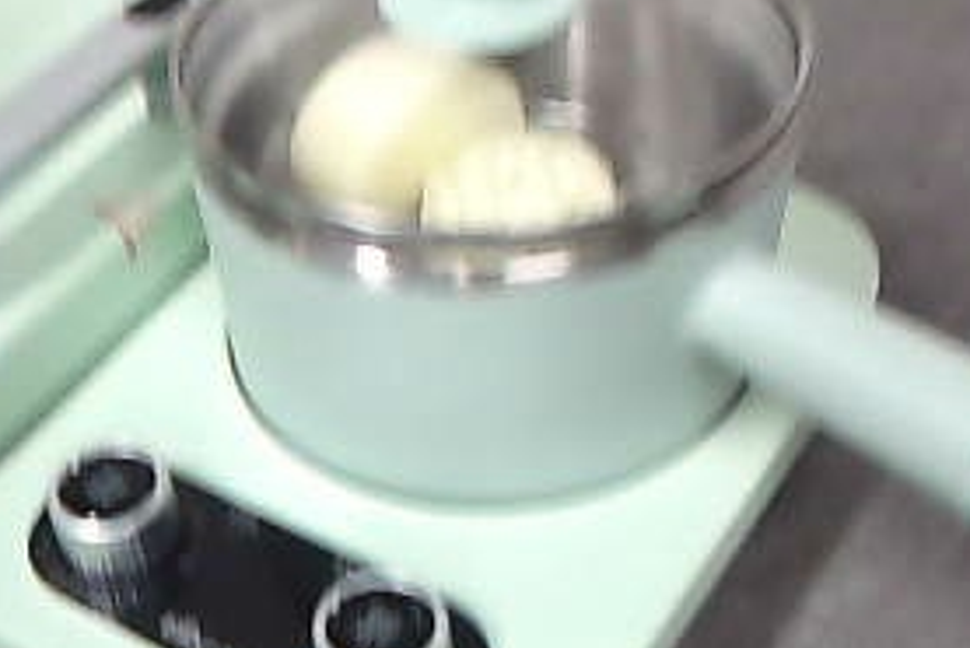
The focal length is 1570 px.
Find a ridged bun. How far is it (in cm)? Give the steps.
Position in the image: (527, 183)
Opposite edges: (425, 182), (614, 182)
Apparent size = 614 − 425 = 189 px
Physical size ≈ 4.8 cm
Distance from the camera = focal length × physical size ÷ apparent size = 1570 × 4.8 ÷ 189 = 39.9 cm
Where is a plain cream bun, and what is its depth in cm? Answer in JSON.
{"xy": [400, 120], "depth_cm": 41.3}
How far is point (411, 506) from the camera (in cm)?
41.8
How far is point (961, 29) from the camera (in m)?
0.61
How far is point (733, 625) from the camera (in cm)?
44.7
